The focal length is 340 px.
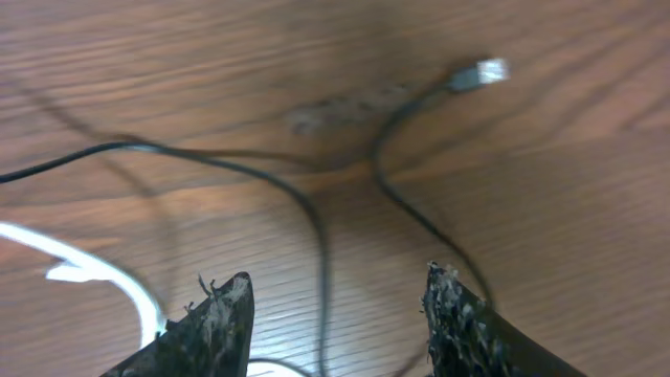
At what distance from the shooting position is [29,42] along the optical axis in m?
0.19

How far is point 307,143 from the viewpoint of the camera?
0.19 meters

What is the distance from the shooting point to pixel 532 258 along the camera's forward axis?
18.6 cm

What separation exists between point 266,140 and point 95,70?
0.10 metres

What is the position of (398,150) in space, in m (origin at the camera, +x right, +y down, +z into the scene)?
(0.037, -0.021, 0.191)

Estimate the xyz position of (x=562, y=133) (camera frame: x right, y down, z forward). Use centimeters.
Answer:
(13.4, -3.1, 19.6)

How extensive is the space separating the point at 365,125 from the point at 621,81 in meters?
0.16

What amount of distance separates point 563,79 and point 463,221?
10.6 centimetres

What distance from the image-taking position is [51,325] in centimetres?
17.2

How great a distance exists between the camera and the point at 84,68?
0.19 m

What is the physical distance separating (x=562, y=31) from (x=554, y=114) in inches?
2.08

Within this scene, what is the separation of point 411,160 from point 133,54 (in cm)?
16.8

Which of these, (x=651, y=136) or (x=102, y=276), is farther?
(x=651, y=136)

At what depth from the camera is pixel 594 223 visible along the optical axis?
19.0 cm

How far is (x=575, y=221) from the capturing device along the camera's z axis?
0.621 feet

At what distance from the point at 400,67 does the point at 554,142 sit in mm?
99

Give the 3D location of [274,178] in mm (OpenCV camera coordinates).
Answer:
(-31, -5, 186)

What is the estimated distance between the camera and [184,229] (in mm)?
181

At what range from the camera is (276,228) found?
0.18m
